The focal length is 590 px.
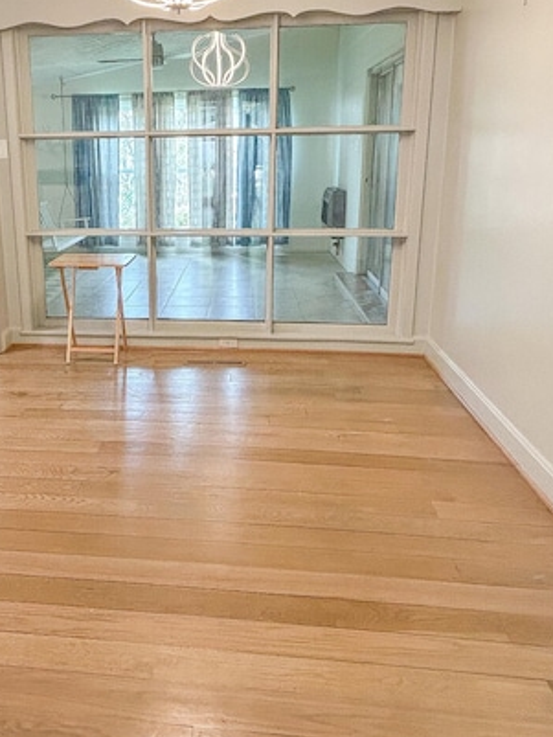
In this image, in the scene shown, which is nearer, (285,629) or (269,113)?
(285,629)

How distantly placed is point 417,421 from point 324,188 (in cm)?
171

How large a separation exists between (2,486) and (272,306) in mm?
2298

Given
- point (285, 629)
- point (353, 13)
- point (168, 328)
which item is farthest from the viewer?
point (168, 328)

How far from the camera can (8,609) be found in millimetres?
1714

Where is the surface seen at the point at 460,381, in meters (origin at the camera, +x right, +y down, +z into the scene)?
(0.94, 0.03, 3.49)

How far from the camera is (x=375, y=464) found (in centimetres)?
270

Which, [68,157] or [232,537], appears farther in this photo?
[68,157]

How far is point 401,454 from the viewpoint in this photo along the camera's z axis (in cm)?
280

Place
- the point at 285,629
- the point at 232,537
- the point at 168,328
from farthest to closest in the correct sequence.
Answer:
1. the point at 168,328
2. the point at 232,537
3. the point at 285,629

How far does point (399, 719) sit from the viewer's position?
157 centimetres

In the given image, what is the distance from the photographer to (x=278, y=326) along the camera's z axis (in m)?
4.17

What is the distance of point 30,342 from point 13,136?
1.43m

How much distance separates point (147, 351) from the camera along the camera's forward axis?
3.94 meters

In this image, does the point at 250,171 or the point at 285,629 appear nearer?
the point at 285,629

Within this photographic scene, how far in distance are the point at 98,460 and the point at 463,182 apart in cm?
247

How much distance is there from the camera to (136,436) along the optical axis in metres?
2.76

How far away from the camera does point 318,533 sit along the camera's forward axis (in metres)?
2.19

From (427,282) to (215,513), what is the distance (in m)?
2.43

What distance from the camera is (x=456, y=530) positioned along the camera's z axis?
7.56 ft

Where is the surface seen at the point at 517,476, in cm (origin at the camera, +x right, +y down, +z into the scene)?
(93, 41, 271)

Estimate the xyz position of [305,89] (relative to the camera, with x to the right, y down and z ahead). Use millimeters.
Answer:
(169, -1834, 3783)

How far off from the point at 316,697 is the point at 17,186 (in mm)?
3441
